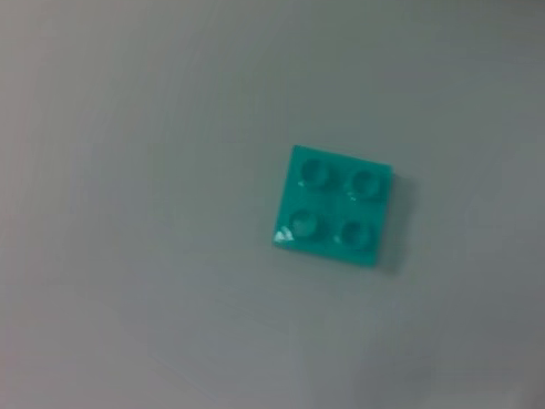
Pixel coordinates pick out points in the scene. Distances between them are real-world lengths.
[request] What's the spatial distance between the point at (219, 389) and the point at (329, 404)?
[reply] 3.4 centimetres
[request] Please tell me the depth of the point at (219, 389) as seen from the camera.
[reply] 20.7 centimetres
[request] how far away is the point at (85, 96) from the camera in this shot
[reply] 22.3 centimetres
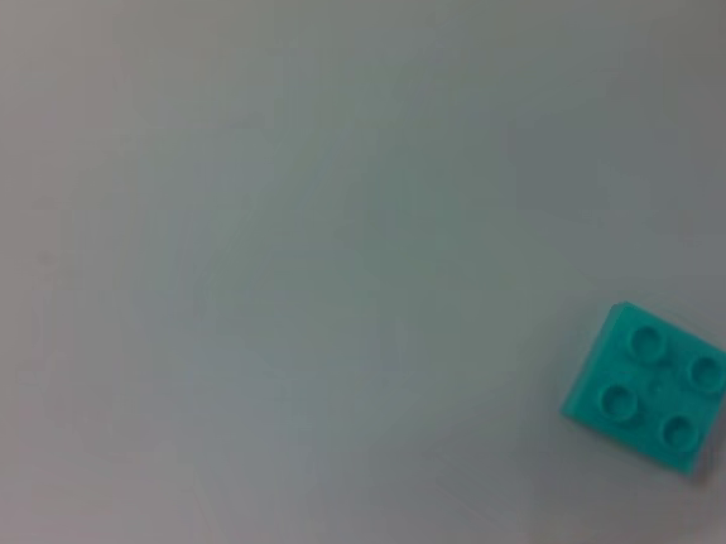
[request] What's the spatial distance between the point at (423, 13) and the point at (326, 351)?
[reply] 9.7 centimetres
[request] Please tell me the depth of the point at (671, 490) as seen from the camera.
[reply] 19.6 centimetres
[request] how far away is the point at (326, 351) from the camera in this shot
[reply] 19.9 centimetres
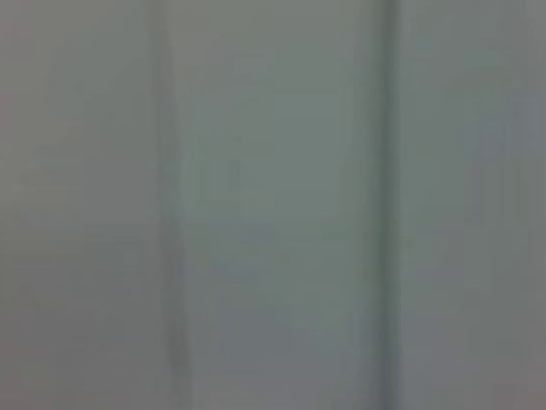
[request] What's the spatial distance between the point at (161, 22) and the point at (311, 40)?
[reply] 11.8 centimetres
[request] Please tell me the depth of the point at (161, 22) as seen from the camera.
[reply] 47.2 centimetres
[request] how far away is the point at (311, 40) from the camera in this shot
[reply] 48.3 centimetres
